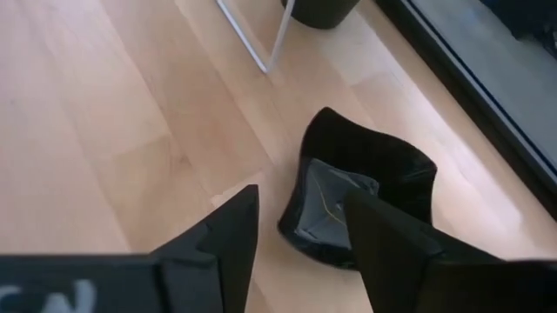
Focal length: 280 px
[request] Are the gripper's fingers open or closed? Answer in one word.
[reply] Open
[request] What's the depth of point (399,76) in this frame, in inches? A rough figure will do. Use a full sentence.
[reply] The range from the camera to point (399,76) is 10 inches.
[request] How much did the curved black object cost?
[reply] The photo can't tell.
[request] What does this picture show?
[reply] A robot gripper's dark fingers are over a curved black object with a dark grey item in it, on a light wooden surface.
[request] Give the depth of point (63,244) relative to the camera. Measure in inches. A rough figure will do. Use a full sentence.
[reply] The distance between the lens and point (63,244) is 5 inches.
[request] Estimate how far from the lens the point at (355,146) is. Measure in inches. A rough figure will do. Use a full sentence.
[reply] Judging by eye, the point at (355,146) is 7 inches from the camera.
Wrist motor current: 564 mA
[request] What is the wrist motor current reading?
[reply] 564 mA
